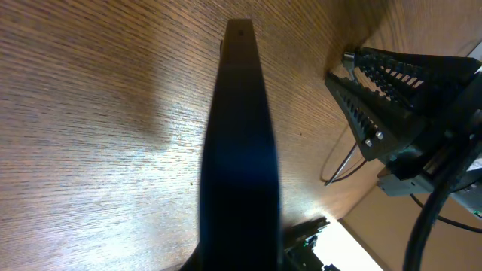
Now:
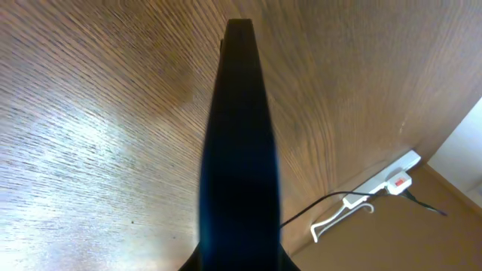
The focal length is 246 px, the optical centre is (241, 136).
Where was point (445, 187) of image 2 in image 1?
out of view
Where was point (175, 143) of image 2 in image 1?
[196, 69]
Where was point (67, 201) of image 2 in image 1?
[107, 174]
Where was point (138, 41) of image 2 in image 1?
out of view
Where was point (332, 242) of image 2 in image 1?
hidden
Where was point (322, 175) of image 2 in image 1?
hidden
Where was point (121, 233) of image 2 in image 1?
[185, 198]
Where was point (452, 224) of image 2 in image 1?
out of view
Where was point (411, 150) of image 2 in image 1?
out of view
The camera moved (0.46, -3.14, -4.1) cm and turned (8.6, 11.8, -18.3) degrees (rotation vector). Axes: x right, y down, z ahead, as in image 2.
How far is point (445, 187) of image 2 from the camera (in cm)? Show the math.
Same point in image 1: out of view, so can't triangulate
Depth ≈ 89.6 cm
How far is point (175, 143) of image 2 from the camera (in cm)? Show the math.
Same point in image 1: (196, 69)
Lens distortion: small
Without the rotation = (196, 69) rotated by (-8.6, -11.8, 18.3) degrees = (163, 86)
Parallax in y = 86 − 143 = -57 px
Pixels from centre = 86 − 136 = -50 px
Depth = (focal length × move down − pixels from centre × move ahead) / parallax = (246 × (-3.14) − (-50) × (-4.1)) / (-57) = (-772.44 − 205) / (-57) = -977.44 / (-57) = 17.1 cm
